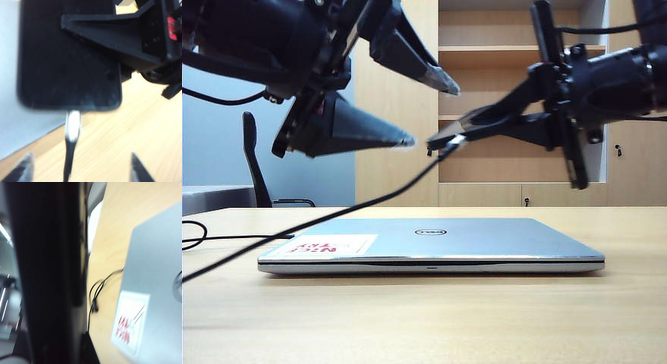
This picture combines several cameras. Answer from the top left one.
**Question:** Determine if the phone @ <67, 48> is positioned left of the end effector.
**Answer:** yes

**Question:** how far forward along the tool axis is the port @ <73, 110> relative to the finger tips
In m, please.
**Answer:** approx. 0.044 m

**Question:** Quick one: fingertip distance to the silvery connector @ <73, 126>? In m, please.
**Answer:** approx. 0.041 m

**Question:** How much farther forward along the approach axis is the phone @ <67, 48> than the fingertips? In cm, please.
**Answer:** approx. 7.2 cm

